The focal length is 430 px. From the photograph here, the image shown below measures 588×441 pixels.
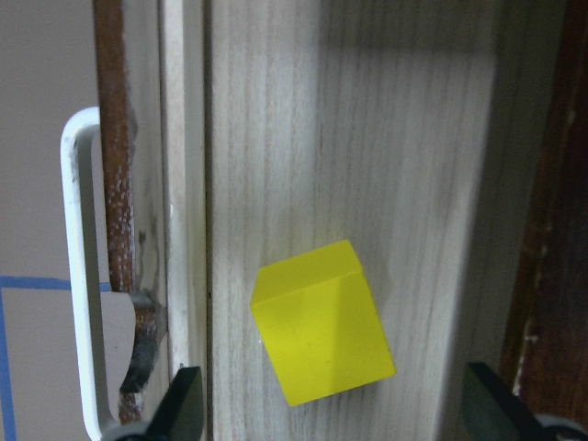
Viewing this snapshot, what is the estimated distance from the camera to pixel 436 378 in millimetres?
238

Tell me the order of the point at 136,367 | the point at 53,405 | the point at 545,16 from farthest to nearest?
the point at 53,405
the point at 545,16
the point at 136,367

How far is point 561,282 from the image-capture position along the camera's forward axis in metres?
0.134

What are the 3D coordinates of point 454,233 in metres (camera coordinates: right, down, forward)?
(0.081, 0.006, 0.219)

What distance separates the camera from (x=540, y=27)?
19.8 cm

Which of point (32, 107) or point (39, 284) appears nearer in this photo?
point (32, 107)

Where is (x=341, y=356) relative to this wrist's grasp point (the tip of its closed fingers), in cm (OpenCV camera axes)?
(0.6, -0.1, 1.9)

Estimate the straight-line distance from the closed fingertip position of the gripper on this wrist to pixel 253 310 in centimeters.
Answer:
4.0

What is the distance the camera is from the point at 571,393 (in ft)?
0.470

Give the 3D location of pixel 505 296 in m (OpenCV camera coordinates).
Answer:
(0.112, 0.040, 0.228)

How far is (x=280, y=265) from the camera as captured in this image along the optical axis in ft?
0.695

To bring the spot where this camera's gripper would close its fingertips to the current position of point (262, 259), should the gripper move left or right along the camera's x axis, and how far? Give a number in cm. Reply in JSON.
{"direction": "left", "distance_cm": 3.0}

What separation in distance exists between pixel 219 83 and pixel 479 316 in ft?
0.593

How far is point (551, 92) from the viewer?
12.9cm

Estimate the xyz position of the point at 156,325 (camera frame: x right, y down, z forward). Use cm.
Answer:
(-5.7, 4.2, 17.4)

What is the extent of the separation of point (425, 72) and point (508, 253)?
0.102 metres

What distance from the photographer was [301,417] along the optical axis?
24.2 centimetres

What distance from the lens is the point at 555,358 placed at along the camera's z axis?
14.0cm

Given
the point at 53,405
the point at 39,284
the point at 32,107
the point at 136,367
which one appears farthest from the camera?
the point at 53,405

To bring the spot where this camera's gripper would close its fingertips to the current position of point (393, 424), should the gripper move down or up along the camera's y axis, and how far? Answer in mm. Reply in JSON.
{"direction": "down", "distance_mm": 59}

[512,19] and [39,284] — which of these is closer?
[512,19]

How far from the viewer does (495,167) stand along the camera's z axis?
0.697 ft

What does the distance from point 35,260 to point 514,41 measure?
362 mm

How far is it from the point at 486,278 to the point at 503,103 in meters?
0.090

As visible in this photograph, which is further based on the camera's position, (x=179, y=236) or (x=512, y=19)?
(x=512, y=19)

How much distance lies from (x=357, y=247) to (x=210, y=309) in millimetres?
84

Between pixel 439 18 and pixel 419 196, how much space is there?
83 mm
